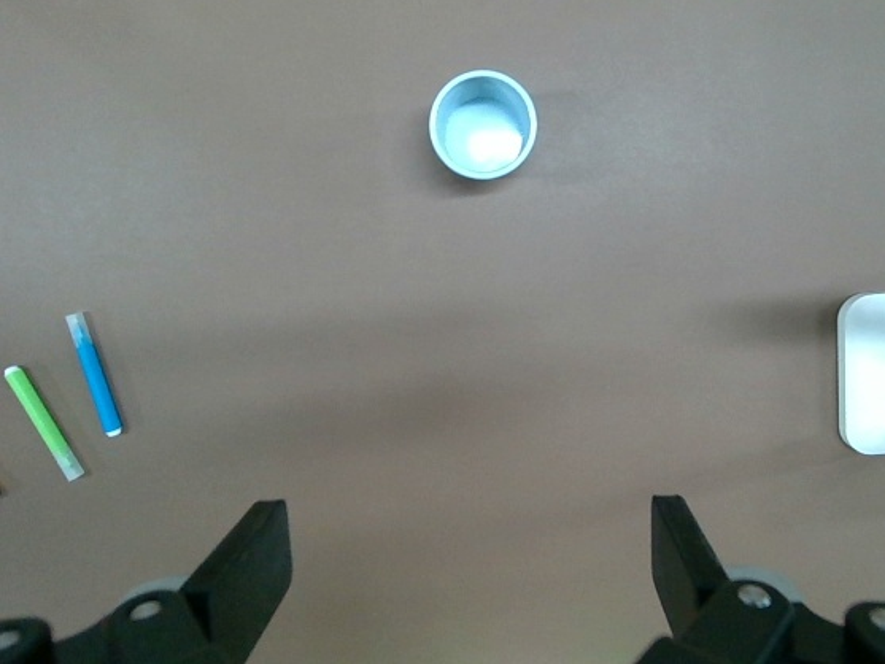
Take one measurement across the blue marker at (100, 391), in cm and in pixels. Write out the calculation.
Physical span ~ 13.1 cm
Edge pixels: (74, 313), (115, 435)
Apparent span = sqrt((115 - 74)**2 + (435 - 313)**2) = 129 px
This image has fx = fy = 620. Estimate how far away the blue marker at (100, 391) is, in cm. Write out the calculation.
Depth = focal length * physical span / apparent span = 620 * 13.1 / 129 = 63.0 cm
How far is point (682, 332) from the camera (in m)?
0.632
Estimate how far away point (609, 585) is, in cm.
66.3
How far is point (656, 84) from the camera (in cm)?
60.2
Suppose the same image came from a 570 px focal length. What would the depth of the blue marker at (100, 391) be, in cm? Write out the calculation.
Depth = focal length * physical span / apparent span = 570 * 13.1 / 129 = 57.9 cm
